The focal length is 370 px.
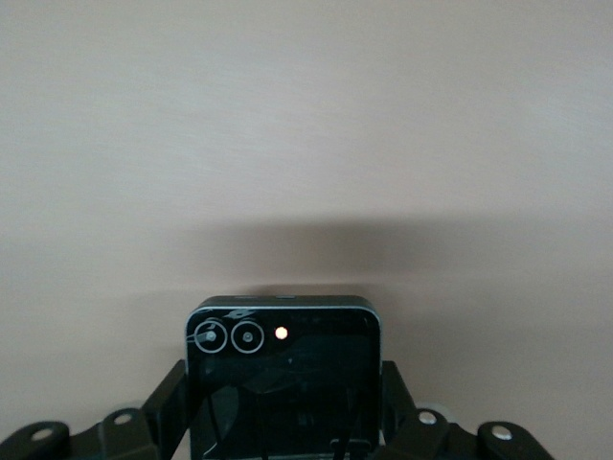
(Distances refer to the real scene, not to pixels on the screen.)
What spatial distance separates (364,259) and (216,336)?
0.088m

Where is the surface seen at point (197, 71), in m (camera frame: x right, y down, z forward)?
(-0.054, -0.079, 0.179)

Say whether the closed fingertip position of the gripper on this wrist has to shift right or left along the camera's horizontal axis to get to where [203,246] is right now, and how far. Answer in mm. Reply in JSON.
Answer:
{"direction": "left", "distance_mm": 44}

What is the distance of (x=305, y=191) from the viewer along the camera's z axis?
7.36 inches

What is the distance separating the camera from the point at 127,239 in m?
0.188

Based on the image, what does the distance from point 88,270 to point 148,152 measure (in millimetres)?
68

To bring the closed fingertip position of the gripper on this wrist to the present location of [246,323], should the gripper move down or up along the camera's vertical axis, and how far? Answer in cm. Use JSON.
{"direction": "up", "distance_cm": 3.0}

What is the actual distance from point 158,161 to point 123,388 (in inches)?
4.80

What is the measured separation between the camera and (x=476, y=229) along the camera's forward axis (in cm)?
19.1

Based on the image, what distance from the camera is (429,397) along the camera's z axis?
20.2cm

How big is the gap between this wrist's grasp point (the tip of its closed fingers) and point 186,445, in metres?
0.080

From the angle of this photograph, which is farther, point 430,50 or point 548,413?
point 548,413

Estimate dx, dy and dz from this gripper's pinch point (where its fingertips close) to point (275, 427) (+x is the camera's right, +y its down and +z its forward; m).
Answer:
(-0.002, 0.009, -0.029)

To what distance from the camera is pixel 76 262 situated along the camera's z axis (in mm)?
188

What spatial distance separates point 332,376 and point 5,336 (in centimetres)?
17.7

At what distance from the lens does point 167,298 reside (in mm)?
192

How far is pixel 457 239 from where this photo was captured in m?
0.192

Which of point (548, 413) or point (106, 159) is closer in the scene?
point (106, 159)

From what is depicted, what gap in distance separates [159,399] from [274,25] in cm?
16.8

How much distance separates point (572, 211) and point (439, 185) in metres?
0.072

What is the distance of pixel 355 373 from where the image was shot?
0.446 feet

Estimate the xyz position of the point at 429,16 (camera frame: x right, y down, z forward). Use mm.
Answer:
(58, -105, 178)

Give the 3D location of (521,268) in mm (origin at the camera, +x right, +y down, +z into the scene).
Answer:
(112, 18, 194)

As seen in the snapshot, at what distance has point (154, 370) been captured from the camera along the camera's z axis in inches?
7.73
